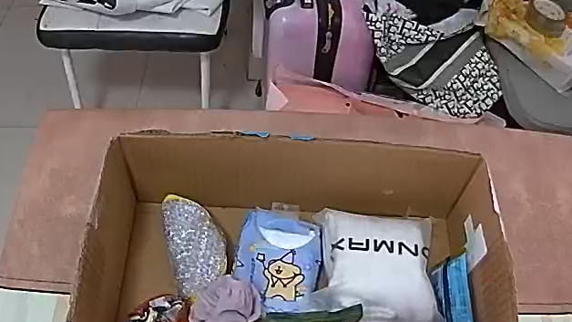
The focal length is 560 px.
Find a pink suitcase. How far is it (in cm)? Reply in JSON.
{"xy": [317, 30], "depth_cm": 105.8}
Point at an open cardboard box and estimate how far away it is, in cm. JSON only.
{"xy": [103, 258], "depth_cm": 45.6}
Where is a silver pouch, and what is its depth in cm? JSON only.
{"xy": [189, 240], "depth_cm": 49.3}
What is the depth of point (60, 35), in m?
1.138
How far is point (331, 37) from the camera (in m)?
1.068
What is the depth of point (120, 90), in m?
1.592
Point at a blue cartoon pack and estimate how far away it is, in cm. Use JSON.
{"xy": [280, 258], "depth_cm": 49.7}
